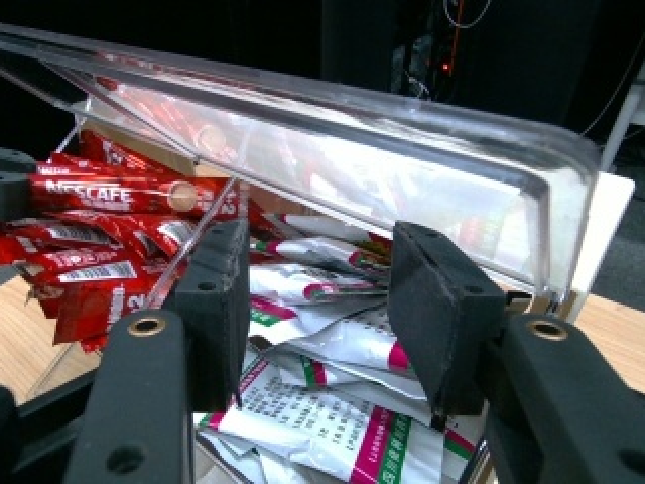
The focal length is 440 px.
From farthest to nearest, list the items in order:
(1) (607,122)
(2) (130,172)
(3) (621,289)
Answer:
(1) (607,122) > (3) (621,289) > (2) (130,172)

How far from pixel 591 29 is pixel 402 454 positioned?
1.50m

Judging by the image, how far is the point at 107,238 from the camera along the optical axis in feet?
0.66

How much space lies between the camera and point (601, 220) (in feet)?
0.46

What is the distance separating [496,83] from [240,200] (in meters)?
1.76

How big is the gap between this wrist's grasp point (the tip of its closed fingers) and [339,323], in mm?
49

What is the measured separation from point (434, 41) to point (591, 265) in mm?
1909

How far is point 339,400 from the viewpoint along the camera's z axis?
0.16 m

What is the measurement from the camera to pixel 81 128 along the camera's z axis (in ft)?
0.80

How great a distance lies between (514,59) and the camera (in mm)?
1592

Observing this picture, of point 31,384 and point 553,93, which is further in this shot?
point 553,93

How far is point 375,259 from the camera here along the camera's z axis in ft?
0.56

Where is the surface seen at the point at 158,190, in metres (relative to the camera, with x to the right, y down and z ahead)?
(-0.082, -0.026, 0.213)

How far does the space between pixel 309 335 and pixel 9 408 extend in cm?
11.3

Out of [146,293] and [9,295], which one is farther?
[9,295]

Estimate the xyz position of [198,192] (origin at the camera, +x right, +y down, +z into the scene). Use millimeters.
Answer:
(-62, -25, 214)

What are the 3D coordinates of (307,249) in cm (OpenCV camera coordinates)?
(-0.7, 0.3, 18.2)

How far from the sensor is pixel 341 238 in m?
0.18

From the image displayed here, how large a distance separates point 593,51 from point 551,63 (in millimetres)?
115

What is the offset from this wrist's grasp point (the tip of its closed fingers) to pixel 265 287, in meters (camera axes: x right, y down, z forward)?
(-0.021, 0.011, 0.053)

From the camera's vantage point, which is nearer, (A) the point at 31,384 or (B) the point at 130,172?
(B) the point at 130,172

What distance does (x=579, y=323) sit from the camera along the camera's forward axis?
1.388 feet

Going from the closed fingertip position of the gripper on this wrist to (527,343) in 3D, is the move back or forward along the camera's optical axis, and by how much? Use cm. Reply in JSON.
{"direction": "back", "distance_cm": 4.7}

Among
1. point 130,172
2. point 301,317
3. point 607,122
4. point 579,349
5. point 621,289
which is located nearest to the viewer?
point 579,349

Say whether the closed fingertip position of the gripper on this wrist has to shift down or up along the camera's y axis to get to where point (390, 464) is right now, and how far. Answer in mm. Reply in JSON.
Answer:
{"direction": "down", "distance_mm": 61}

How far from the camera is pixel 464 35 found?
1805 millimetres

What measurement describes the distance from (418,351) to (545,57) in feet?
5.42
